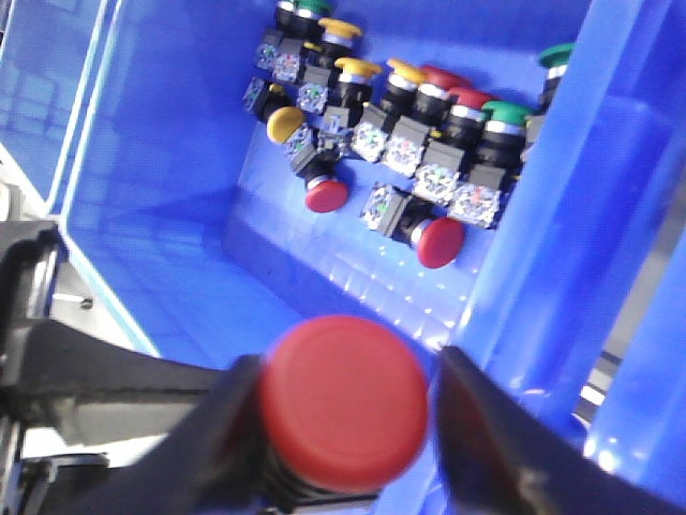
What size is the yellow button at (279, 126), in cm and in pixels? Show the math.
Real size ≈ 3.6 cm
Opposite edges: (269, 137), (297, 109)
Size in the image = √((297 − 269)² + (137 − 109)²) = 40 px
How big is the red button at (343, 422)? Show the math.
Real size ≈ 3.2 cm
Opposite edges: (343, 315), (343, 491)
Size in the image = 491 − 315 = 176 px
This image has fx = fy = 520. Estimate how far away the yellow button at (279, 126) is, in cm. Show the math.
Depth = focal length × real size / size in the image = 520 × 3.6 / 40 = 46.8 cm
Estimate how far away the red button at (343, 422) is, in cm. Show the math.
Depth = focal length × real size / size in the image = 520 × 3.2 / 176 = 9.5 cm
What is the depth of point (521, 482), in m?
0.067
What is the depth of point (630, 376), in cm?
14.1
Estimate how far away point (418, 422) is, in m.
0.098
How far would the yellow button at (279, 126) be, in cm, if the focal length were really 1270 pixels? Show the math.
Depth = focal length × real size / size in the image = 1270 × 3.6 / 40 = 114.3 cm
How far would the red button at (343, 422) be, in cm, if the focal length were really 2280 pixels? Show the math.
Depth = focal length × real size / size in the image = 2280 × 3.2 / 176 = 41.5 cm
